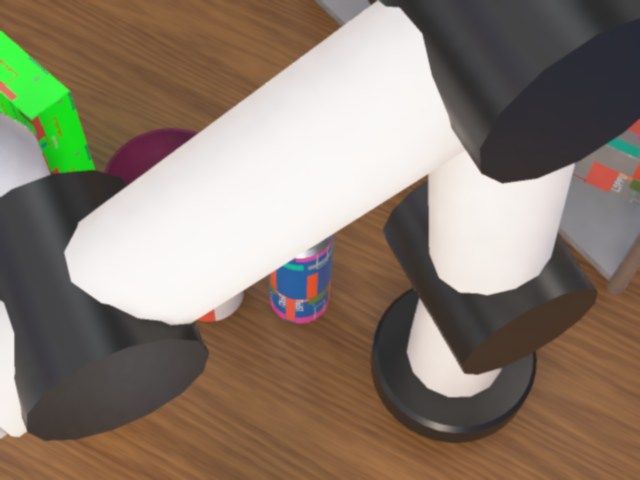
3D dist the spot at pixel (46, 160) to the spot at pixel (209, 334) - 20.2 cm
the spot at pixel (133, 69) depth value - 103.2 cm
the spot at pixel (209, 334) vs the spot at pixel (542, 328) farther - the spot at pixel (209, 334)
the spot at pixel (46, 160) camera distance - 84.9 cm
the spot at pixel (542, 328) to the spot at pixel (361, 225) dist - 28.8 cm
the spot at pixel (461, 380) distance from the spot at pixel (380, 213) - 21.1 cm
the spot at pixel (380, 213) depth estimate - 96.1 cm
